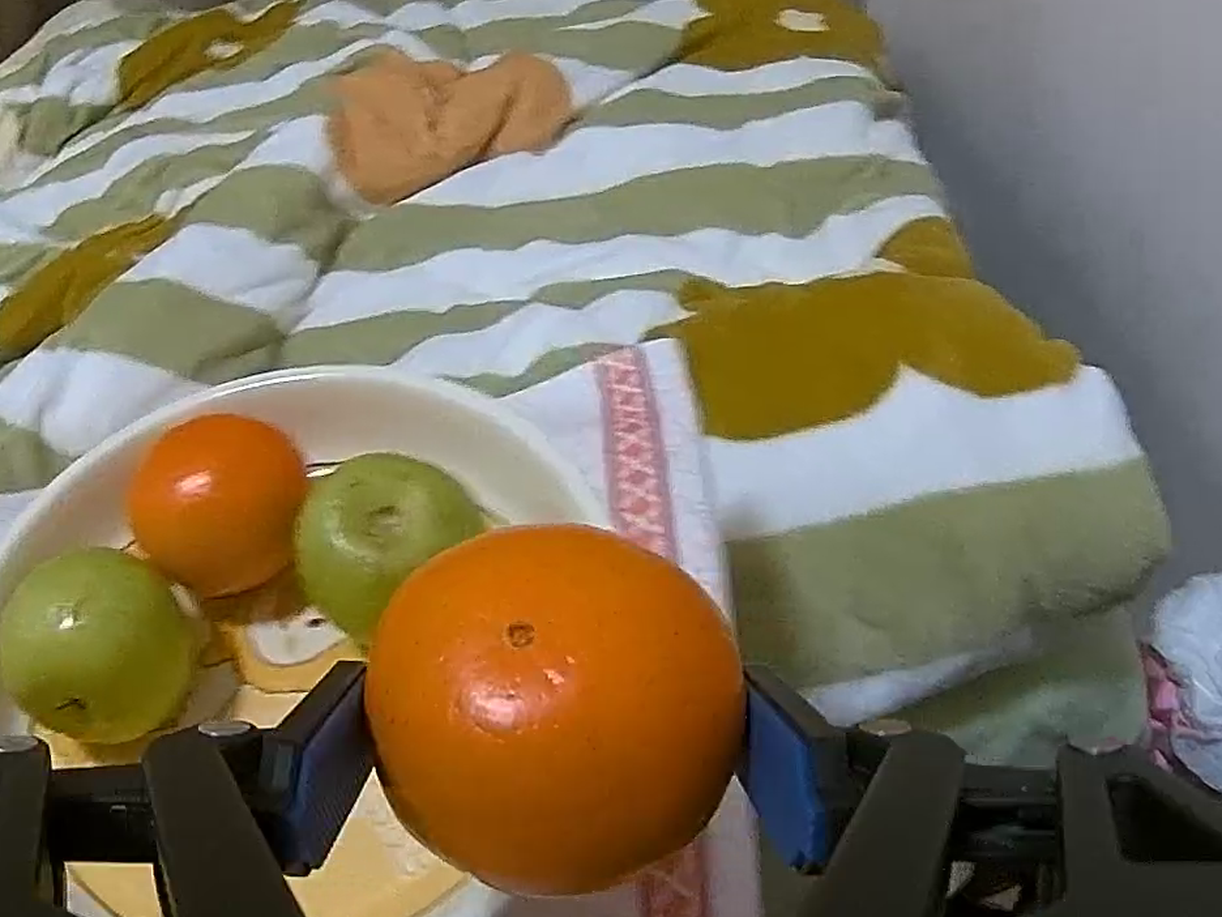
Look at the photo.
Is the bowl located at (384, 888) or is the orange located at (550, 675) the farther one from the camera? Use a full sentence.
Of the bowl located at (384, 888) and the orange located at (550, 675), the more remote from the camera is the bowl.
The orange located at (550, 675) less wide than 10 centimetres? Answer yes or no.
yes
